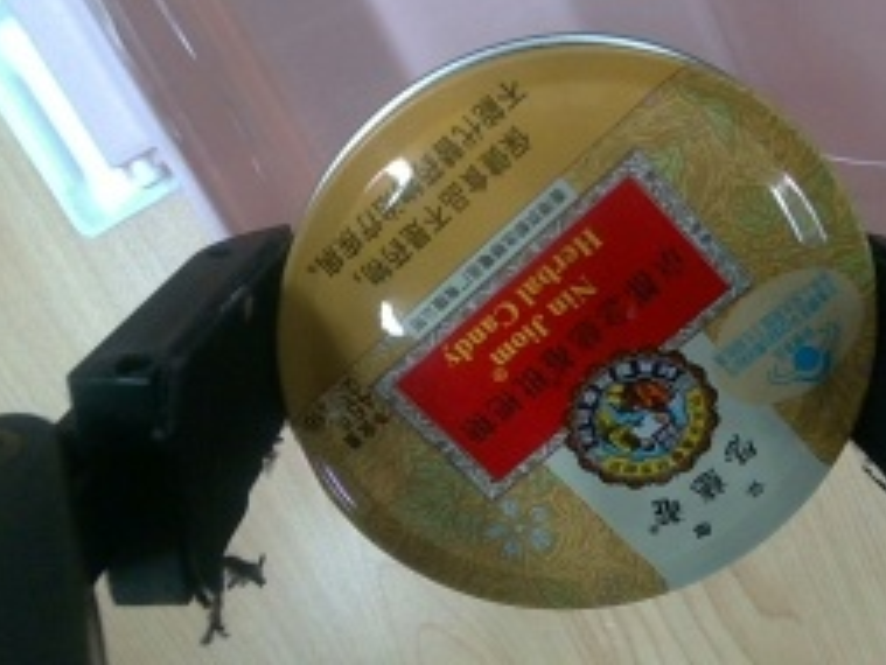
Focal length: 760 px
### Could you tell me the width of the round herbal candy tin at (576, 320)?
roughly 6.5 cm

